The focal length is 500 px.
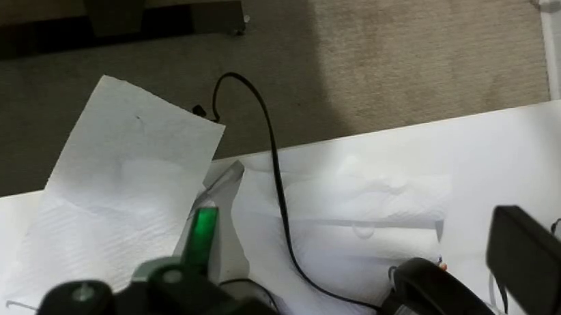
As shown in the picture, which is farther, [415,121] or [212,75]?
[415,121]

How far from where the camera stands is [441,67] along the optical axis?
165.0 cm

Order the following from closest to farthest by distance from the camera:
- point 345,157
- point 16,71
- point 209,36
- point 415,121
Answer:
1. point 345,157
2. point 16,71
3. point 209,36
4. point 415,121

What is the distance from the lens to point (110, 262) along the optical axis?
55.1 cm

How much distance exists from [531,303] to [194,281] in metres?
0.09

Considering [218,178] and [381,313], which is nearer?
[218,178]

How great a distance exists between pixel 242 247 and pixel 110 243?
153 millimetres

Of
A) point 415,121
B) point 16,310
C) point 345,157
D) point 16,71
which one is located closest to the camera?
point 16,310

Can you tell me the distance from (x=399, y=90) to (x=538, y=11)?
1.932 feet

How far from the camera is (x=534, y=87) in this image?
1.75m

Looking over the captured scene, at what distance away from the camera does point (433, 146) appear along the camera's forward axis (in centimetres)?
71.9

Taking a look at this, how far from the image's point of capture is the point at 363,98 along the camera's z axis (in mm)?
1571

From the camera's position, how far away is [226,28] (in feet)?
4.48

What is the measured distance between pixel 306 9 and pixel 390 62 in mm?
313

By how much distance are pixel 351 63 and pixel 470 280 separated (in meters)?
0.94

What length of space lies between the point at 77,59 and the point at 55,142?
0.742 feet

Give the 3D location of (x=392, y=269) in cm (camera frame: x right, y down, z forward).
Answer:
(14.3, 14.4, 64.5)

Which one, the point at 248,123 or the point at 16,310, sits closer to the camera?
the point at 16,310

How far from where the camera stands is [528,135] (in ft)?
2.50

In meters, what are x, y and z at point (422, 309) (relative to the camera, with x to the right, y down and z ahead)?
(0.160, 0.172, 0.569)

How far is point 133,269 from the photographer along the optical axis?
0.56 m

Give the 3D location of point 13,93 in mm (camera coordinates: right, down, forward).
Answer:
(-689, -164, 1267)

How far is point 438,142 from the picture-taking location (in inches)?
28.41
